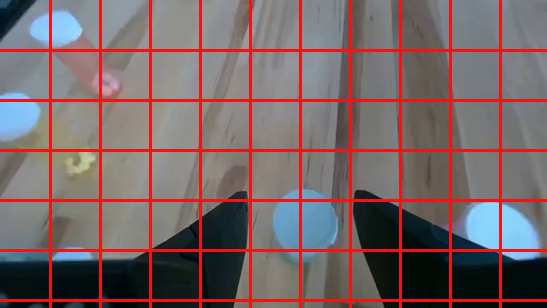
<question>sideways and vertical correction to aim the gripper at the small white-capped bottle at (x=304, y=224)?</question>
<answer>0.000 meters left; 0.011 meters down</answer>
